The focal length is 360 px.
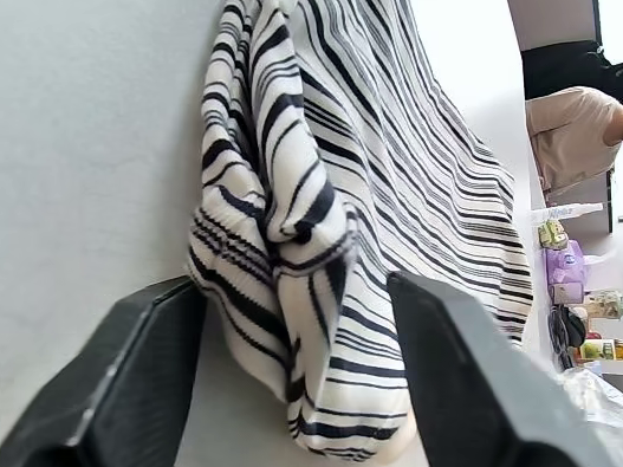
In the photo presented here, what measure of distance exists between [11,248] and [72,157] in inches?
0.92

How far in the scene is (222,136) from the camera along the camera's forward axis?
0.306ft

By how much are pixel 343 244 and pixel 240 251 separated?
0.023 meters

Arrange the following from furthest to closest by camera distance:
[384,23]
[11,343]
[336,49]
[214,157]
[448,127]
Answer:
1. [448,127]
2. [384,23]
3. [336,49]
4. [214,157]
5. [11,343]

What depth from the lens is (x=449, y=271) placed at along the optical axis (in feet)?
0.732

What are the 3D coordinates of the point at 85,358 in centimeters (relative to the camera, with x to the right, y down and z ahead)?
(-3.8, 2.1, 5.9)

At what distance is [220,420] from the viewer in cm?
8.7

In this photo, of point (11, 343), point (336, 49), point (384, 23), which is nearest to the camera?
point (11, 343)

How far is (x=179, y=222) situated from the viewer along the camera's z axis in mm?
87

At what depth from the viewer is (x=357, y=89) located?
15.3 centimetres

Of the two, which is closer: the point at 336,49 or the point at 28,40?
the point at 28,40

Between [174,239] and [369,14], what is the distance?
144 mm

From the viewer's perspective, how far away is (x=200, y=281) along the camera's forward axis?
0.083 meters

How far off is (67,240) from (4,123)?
26mm

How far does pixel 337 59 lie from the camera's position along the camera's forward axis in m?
0.142

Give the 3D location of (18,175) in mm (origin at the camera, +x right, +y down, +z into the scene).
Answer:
(-59, -12, 72)

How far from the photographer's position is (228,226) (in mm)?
79

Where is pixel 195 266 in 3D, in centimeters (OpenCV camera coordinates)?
(-2.7, 0.8, 8.3)

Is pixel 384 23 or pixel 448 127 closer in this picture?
pixel 384 23

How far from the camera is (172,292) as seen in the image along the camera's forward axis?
0.256 ft

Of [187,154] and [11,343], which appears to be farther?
[187,154]

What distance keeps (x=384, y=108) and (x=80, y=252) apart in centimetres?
15.1

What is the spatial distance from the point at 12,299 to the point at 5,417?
0.022m
